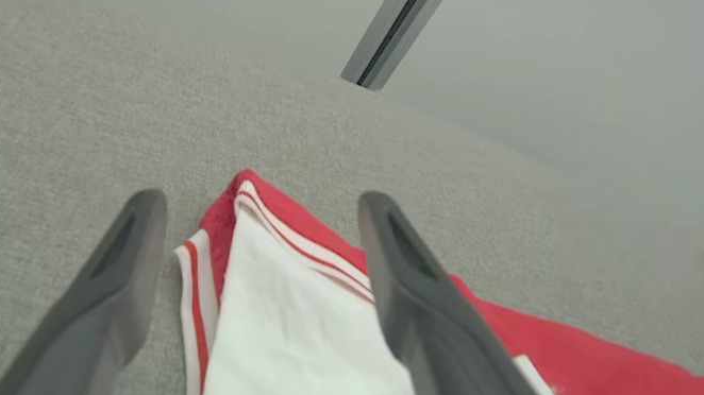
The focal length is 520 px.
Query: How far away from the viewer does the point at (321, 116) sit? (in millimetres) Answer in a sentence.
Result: The distance between the lens and the point at (321, 116) is 349 millimetres.
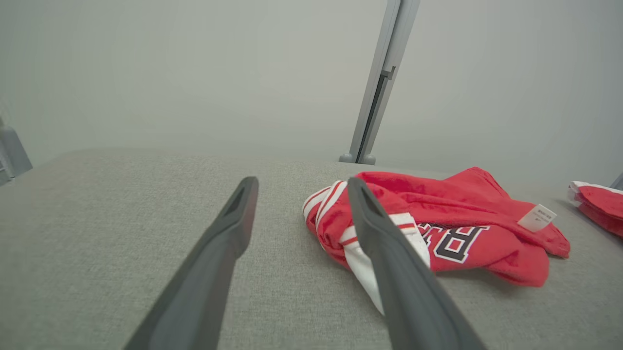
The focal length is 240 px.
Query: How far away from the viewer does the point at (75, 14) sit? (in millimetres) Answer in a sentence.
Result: The distance between the lens and the point at (75, 14) is 505 millimetres.
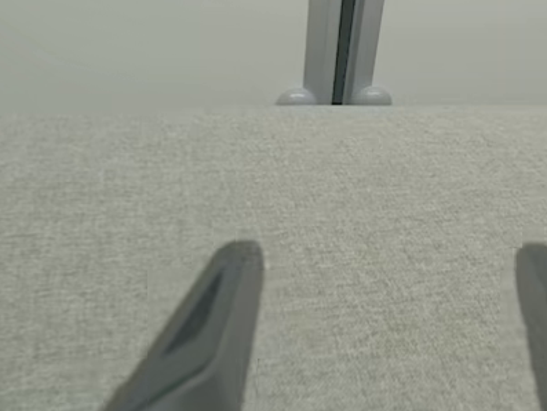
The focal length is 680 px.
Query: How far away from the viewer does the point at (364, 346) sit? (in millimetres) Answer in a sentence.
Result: The distance between the lens and the point at (364, 346) is 186 millimetres.
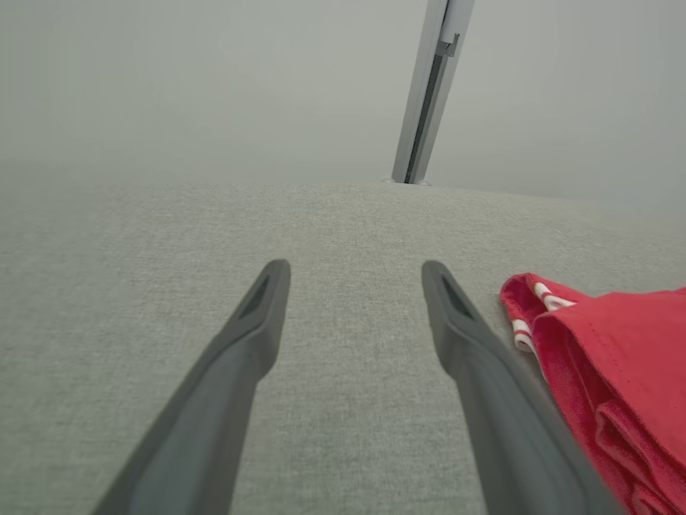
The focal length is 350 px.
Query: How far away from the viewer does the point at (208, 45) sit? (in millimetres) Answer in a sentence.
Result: The distance between the lens and the point at (208, 45) is 534 millimetres.
